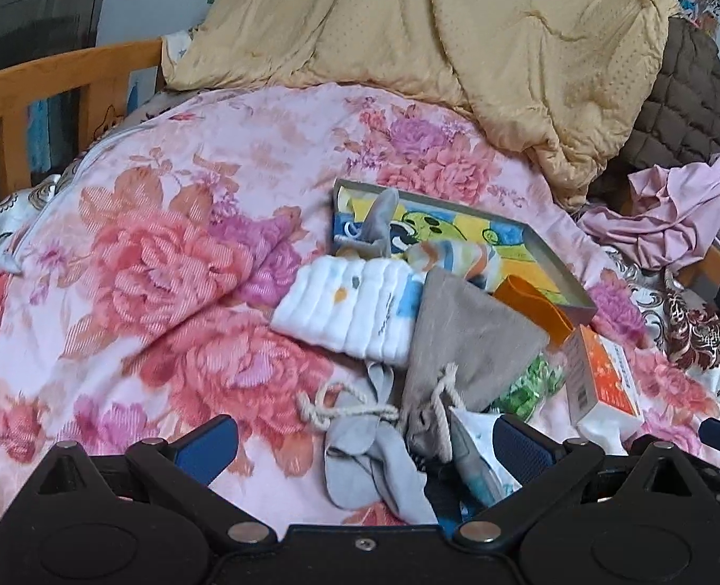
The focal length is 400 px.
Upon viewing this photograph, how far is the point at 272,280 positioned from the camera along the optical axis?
395mm

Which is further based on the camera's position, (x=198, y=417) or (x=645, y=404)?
(x=645, y=404)

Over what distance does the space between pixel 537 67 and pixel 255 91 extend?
75.3 cm

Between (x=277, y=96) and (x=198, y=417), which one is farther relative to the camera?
(x=277, y=96)

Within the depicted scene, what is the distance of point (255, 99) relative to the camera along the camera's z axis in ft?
2.08

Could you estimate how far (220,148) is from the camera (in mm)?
441

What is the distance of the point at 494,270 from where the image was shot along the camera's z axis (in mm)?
460

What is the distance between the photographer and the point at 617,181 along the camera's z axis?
824 millimetres

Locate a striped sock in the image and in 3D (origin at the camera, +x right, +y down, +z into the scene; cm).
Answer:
[456,258], at (10.6, -3.8, 42.9)

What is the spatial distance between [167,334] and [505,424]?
0.783 feet

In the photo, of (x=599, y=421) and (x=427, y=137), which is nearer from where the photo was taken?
(x=599, y=421)

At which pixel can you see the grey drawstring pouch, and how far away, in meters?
(467, 340), 0.296 meters

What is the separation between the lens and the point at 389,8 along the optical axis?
2.668ft

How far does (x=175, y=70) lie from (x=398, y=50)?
1.621 feet

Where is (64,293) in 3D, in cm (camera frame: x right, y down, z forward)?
(-21.5, -0.4, 23.0)

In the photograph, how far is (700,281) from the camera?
1.863 ft

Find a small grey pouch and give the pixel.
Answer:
(380, 221)

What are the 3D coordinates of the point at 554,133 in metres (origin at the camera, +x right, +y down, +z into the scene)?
(0.428, -0.362, 0.757)

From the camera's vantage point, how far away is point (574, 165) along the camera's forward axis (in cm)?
78.2

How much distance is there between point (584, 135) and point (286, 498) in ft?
3.04
